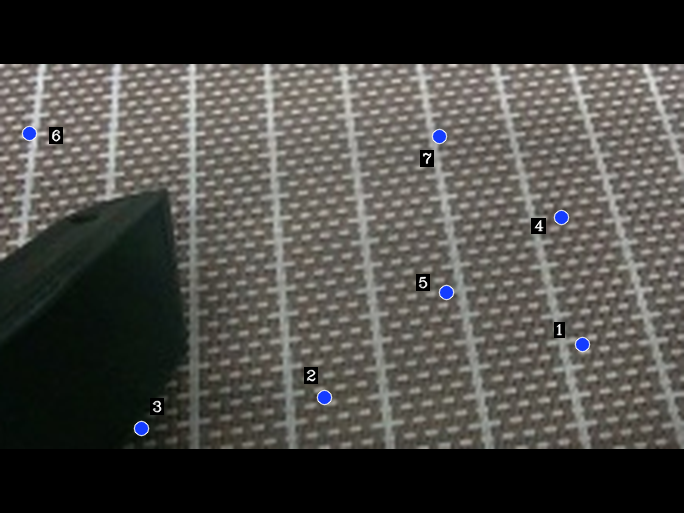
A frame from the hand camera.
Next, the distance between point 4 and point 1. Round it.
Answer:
0.02 m
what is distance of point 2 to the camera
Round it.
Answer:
0.10 m
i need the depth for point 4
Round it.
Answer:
0.10 m
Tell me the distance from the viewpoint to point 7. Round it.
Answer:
0.11 m
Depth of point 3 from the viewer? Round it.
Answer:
0.10 m
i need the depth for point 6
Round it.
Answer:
0.12 m
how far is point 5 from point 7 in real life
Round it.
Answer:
0.03 m
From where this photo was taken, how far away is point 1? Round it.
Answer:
0.09 m
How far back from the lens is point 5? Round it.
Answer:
0.10 m
